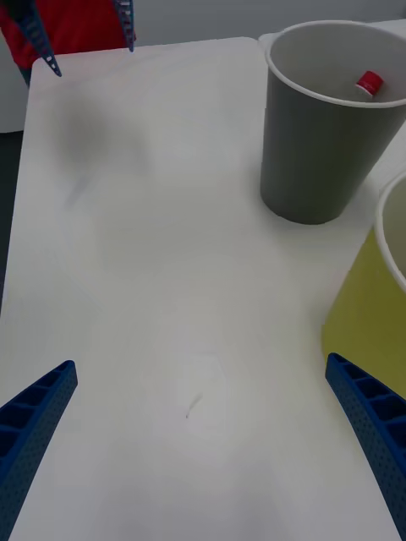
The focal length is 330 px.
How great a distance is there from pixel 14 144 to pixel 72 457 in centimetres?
187.3

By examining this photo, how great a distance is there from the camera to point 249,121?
0.703 m

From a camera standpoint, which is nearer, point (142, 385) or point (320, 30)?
point (142, 385)

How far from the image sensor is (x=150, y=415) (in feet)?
1.291

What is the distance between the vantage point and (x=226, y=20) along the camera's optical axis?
1.223 m

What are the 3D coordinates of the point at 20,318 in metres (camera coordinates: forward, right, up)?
(0.452, -0.245, -0.062)

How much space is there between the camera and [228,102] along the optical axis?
737 millimetres

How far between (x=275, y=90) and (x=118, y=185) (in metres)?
0.310

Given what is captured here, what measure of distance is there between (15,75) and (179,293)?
1.660 metres

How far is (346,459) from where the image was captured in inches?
14.81

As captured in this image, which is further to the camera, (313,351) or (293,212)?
(293,212)

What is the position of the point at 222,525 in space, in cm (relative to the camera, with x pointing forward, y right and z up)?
(33.9, 2.3, -26.1)

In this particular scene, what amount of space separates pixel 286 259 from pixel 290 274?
0.027 metres

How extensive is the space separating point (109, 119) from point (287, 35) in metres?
0.394

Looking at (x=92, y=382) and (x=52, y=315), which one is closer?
(x=92, y=382)

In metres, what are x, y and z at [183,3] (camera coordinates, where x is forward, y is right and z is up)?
(1.162, -0.055, 0.954)

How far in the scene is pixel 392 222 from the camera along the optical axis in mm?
330

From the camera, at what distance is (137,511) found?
0.342 meters

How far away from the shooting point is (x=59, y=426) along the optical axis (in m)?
0.384

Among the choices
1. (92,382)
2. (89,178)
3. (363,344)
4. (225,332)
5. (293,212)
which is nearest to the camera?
(363,344)

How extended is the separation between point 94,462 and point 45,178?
474mm

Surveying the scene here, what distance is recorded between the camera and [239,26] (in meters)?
1.244

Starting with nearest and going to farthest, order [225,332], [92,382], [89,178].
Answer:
[92,382] → [225,332] → [89,178]
